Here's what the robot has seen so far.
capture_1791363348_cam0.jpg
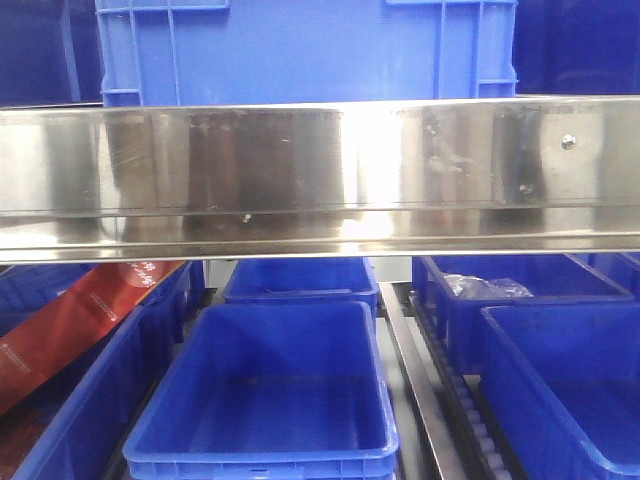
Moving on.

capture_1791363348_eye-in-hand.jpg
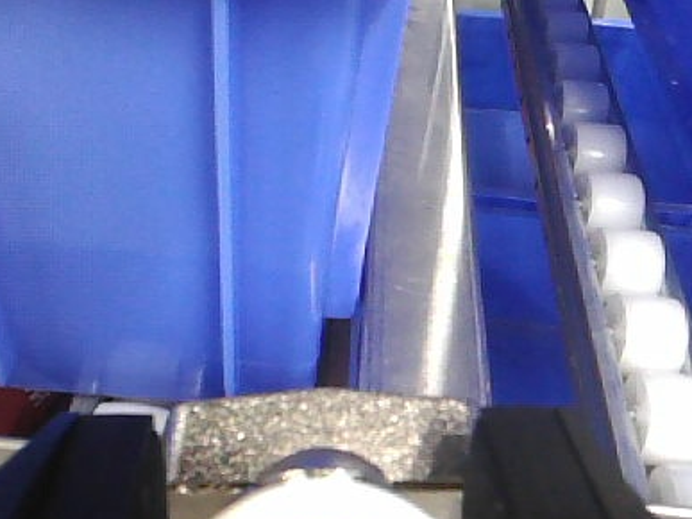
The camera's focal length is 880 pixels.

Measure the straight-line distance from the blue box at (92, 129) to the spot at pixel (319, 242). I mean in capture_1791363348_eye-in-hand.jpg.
0.065 m
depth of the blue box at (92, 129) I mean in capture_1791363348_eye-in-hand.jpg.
0.202 m
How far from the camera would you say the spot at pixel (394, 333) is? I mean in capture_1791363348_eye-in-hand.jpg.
0.279 m
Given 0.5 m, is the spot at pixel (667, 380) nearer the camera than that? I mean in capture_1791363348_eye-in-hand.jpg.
yes
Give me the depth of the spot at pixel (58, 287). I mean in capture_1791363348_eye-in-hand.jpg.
0.242 m
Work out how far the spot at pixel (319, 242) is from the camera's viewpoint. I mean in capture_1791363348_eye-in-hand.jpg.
0.231 m
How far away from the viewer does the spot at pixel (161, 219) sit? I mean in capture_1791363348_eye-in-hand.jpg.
0.222 m
